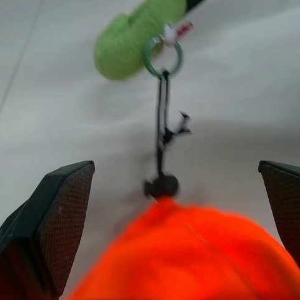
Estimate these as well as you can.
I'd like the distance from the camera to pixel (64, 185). About 74mm
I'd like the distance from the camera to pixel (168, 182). About 158mm
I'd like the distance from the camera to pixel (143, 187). About 172mm
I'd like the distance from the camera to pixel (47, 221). About 62mm
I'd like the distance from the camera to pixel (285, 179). About 84mm
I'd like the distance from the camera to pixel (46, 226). About 62mm
